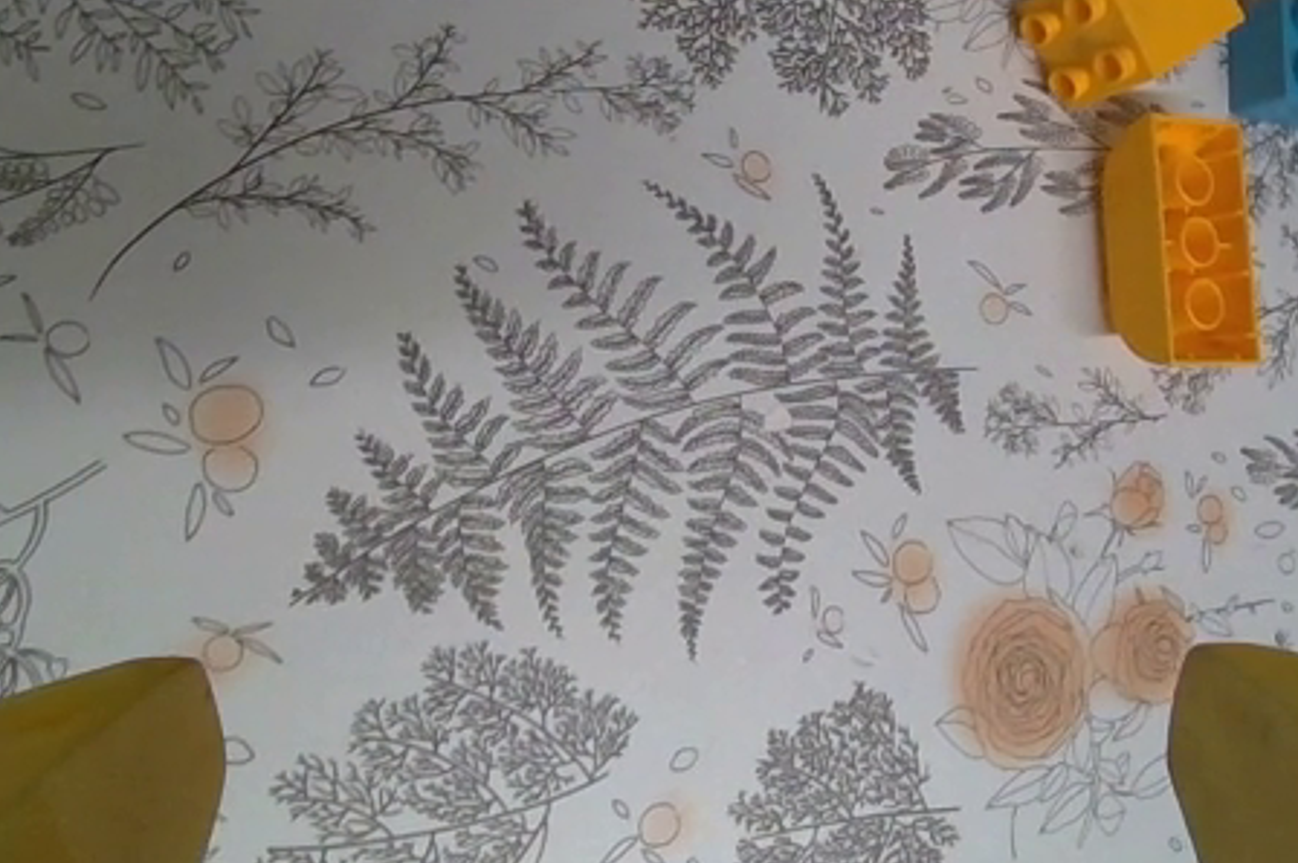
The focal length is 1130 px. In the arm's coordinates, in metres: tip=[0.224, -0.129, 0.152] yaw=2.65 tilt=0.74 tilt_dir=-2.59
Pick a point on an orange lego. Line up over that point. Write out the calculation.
Orange lego: pixel (1174, 198)
Spot straight below the gripper: (397, 579)
Error right in the image ~ 0.190 m
Error up in the image ~ 0.087 m
Image right, in the arm's axes = (cos(yaw), sin(yaw)) = (cos(2.65), sin(2.65)) = (-0.882, 0.472)
Image up, in the arm's axes = (-sin(yaw), cos(yaw)) = (-0.472, -0.882)
Move = error right * image right + error up * image up = 0.190 * (-0.882, 0.472) + 0.087 * (-0.472, -0.882) = (-0.209, 0.013) m
Goal = tip + move = (0.224, -0.129) + (-0.209, 0.013) = (0.015, -0.116) m
Distance to move = sqrt((-0.209)**2 + 0.013**2) = 0.209 m
Lined up already (within 0.02 m)? 0.209 >= 0.02, so no
